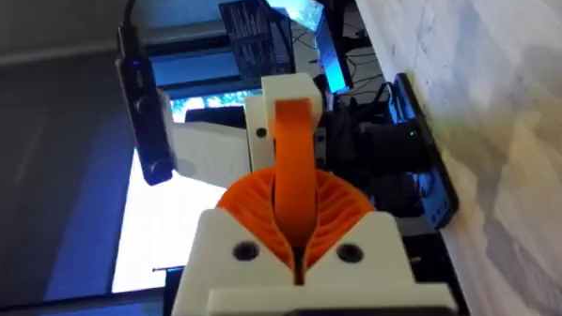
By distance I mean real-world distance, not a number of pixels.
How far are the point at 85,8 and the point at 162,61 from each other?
33.01 inches

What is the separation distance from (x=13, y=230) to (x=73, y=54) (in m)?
2.002

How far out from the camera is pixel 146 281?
2.476 meters

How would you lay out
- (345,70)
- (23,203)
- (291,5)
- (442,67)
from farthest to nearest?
(23,203)
(291,5)
(345,70)
(442,67)

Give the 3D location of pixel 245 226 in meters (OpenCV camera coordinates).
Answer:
(-0.013, 0.025, 0.124)

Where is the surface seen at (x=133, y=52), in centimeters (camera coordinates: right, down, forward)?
(-11.5, -8.3, 27.1)

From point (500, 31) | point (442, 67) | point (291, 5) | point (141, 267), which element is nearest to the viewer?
point (500, 31)

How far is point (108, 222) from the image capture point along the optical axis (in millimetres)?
2710

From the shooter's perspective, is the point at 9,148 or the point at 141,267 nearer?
the point at 141,267

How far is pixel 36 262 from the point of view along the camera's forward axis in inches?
99.50

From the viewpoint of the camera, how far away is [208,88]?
3.698m

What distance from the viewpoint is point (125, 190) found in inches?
113.25

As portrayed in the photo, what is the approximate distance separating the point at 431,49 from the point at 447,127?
0.086 m

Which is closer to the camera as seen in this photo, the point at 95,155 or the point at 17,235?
the point at 17,235

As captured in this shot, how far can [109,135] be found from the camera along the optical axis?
321.9 cm

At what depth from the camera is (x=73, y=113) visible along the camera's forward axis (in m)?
3.371

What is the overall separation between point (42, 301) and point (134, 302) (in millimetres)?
639

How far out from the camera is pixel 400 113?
45.4 cm

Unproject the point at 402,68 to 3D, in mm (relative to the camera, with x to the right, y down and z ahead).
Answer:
(162, -119, 455)

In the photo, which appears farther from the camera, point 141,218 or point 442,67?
point 141,218

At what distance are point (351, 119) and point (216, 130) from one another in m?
0.166

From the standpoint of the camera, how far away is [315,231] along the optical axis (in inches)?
4.97

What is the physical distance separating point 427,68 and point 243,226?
335 mm
